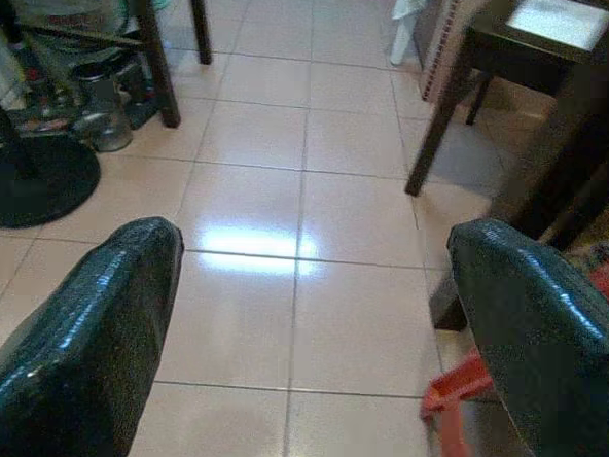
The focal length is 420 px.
(1) What depth would a depth sensor at the camera report for the spot at <37, 125>? (in cm) Reply in plain English.
Solution: From where the picture was taken, the spot at <37, 125> is about 108.4 cm away.
(2) If I'm looking through this camera, how far away is the spot at <108, 151>? (in cm) Reply in plain English.
Solution: Seen from the camera, the spot at <108, 151> lies at a depth of 111.7 cm.
(3) Guess how far the spot at <565, 156> is from the lens. (in cm) Reply in plain English.
Solution: From the lens, the spot at <565, 156> is about 50.6 cm away.
